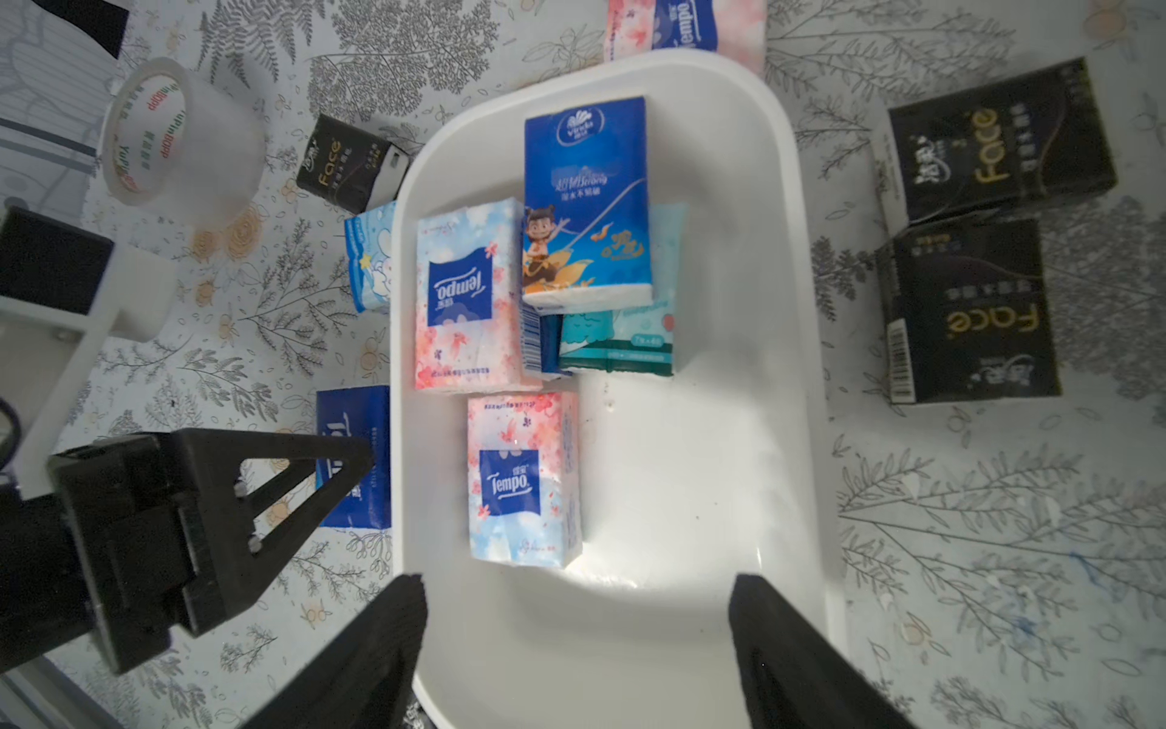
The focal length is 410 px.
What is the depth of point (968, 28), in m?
0.178
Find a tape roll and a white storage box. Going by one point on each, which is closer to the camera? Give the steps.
Tape roll: pixel (212, 127), depth ≈ 27.6 cm
White storage box: pixel (601, 644), depth ≈ 20.1 cm
Comparison: 20.1 < 27.6
Closer: white storage box
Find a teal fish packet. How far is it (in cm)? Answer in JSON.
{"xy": [621, 340], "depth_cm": 18.0}
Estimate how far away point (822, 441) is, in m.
0.127
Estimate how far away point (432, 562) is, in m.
0.179
